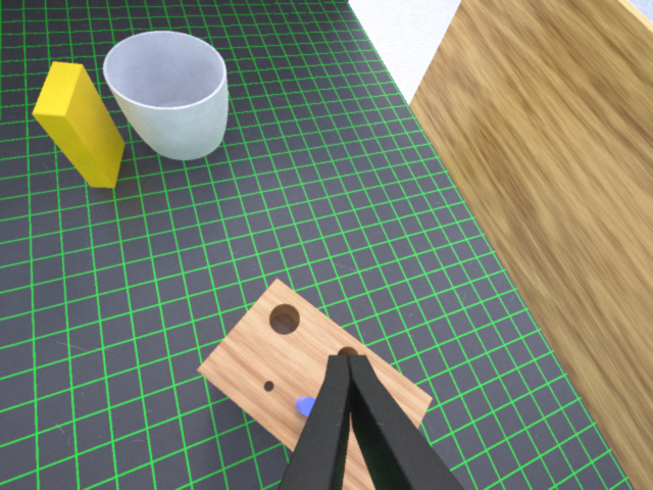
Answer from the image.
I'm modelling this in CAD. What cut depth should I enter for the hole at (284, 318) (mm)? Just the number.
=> 31
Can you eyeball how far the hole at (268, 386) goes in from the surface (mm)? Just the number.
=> 9
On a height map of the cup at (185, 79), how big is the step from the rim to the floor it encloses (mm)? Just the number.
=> 71
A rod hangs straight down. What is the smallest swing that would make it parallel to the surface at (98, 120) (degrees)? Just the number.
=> 0
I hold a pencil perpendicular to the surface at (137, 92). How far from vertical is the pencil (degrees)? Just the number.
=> 82
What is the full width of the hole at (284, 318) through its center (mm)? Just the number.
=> 20
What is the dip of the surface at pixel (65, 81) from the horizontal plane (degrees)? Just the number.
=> 0
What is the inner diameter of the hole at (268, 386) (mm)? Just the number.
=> 6
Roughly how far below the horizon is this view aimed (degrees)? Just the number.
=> 63
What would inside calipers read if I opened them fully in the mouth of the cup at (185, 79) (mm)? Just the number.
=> 96
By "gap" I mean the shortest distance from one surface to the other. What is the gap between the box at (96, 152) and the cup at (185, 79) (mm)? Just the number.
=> 11
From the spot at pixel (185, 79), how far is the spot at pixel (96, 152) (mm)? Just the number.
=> 130
